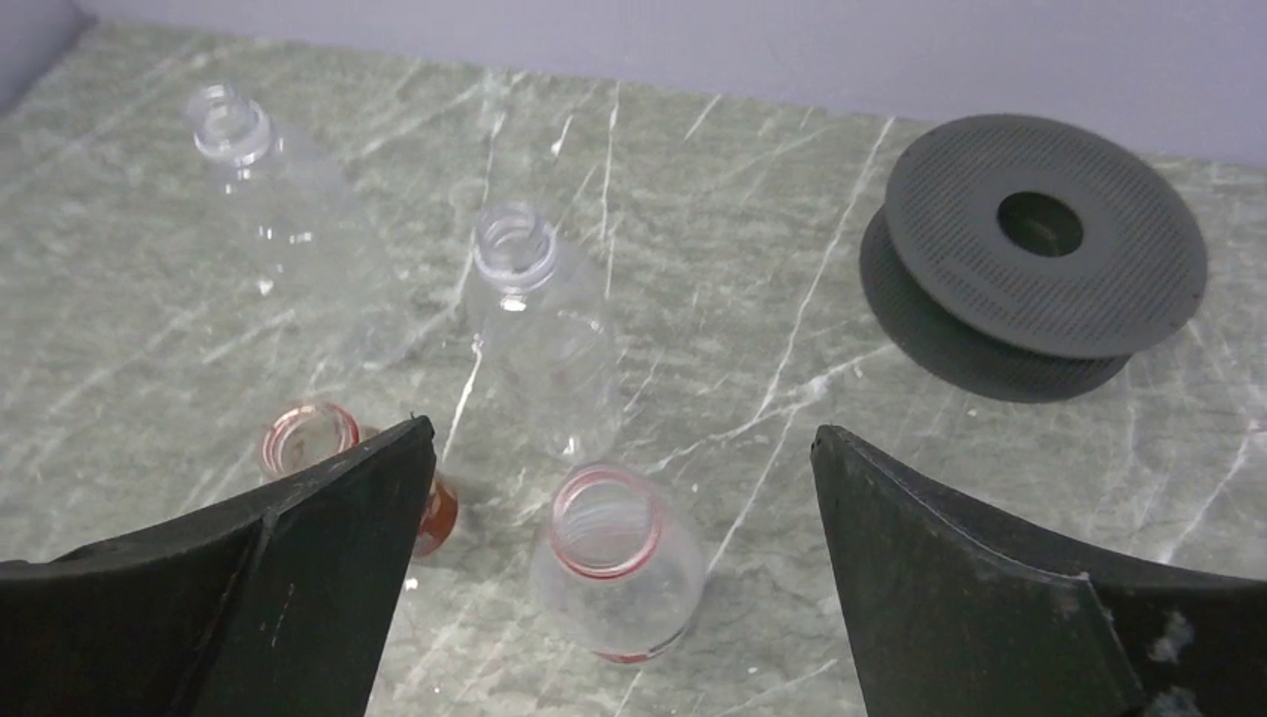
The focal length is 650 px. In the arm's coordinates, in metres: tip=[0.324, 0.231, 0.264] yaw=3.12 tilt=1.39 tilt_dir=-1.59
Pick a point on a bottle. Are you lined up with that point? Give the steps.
Bottle: at (538, 320)
Going straight down, the gripper lands at: (644, 540)
Offset right in the image ≈ -0.044 m
Offset up in the image ≈ 0.089 m
Image right, in the arm's axes = (cos(yaw), sin(yaw)) = (cos(3.12), sin(3.12)) = (-1.000, 0.022)
Image up, in the arm's axes = (-sin(yaw), cos(yaw)) = (-0.022, -1.000)
Move = offset right · image right + offset up · image up = -0.044 · (-1.000, 0.022) + 0.089 · (-0.022, -1.000) = (0.042, -0.090) m
Goal = tip + move = (0.324, 0.231) + (0.042, -0.090) = (0.366, 0.141) m
Length of the move = √(0.042² + (-0.090)²) = 0.099 m
Lined up (within 0.02 m)? 0.099 ≥ 0.02, so no
